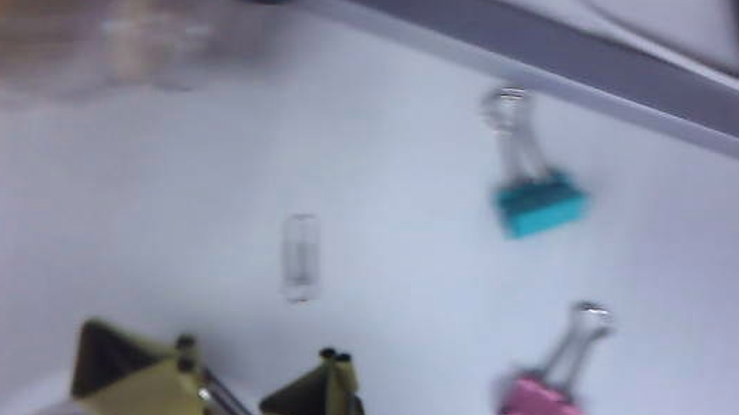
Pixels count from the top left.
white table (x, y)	x=427, y=290
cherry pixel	not in the image
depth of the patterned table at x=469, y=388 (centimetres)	not in frame
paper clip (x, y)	x=299, y=252
